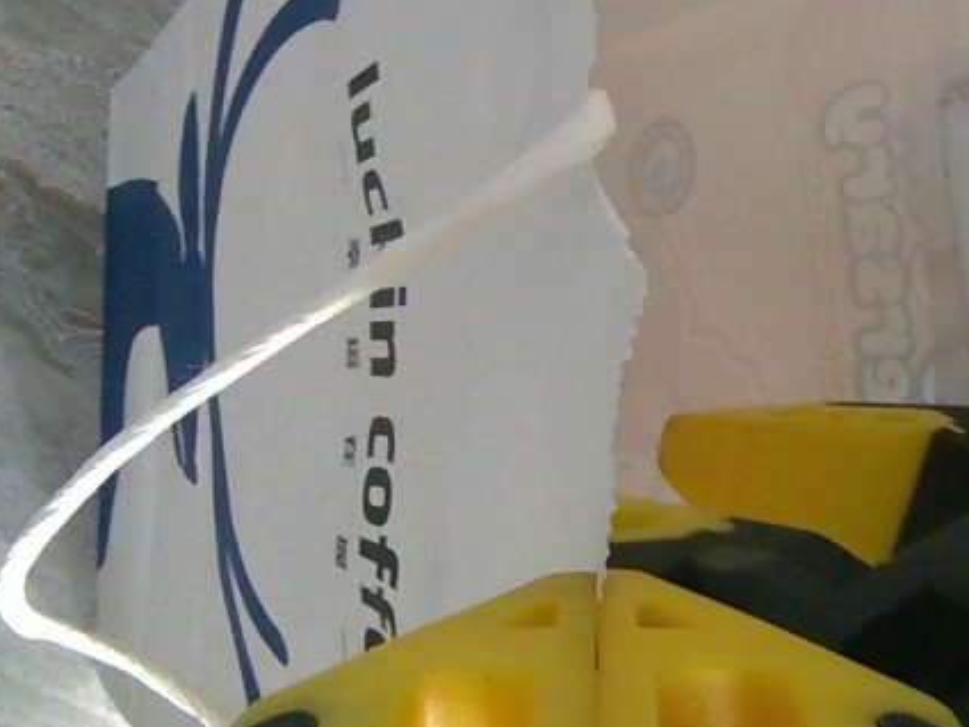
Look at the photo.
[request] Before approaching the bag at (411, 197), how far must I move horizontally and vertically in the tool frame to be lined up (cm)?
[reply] 2.6 cm to the left, 2.8 cm up.
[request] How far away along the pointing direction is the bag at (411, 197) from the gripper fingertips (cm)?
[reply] About 5.2 cm.
